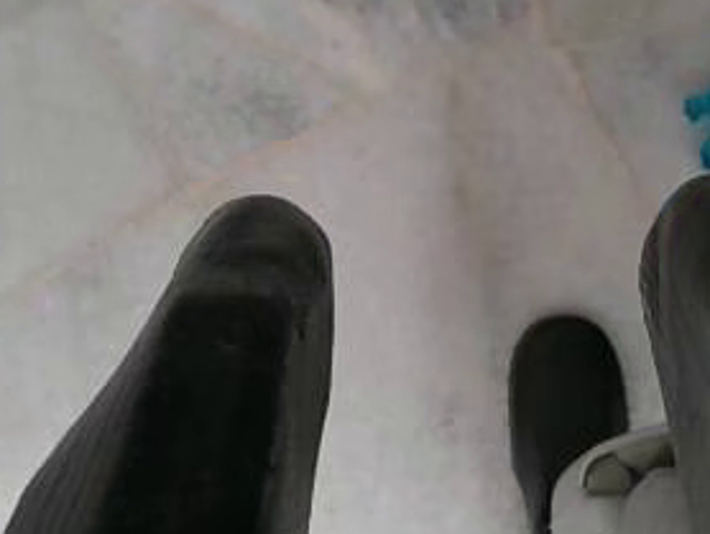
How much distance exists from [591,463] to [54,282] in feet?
1.246

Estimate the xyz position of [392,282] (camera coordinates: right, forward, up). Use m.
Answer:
(0.023, 0.634, -0.008)

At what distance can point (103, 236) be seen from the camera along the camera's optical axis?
25.80 inches

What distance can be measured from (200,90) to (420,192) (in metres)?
0.150

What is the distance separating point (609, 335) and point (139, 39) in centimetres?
34.0

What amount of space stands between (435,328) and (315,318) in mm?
549

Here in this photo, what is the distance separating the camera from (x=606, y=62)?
61.0cm

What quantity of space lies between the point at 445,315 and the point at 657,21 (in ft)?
0.712

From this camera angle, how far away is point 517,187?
62.1 cm

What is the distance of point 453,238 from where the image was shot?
628 mm

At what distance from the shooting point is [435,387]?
2.078 ft

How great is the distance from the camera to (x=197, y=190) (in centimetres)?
64.6

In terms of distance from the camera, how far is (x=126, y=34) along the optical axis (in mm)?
652

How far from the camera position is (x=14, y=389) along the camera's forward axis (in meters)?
0.667

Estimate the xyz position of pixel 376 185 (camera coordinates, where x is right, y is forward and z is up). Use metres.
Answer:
(0.014, 0.633, 0.050)

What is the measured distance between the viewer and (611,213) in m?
0.613

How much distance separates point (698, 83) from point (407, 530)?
1.046ft

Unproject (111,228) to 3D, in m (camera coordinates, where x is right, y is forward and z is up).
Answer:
(-0.149, 0.654, 0.025)
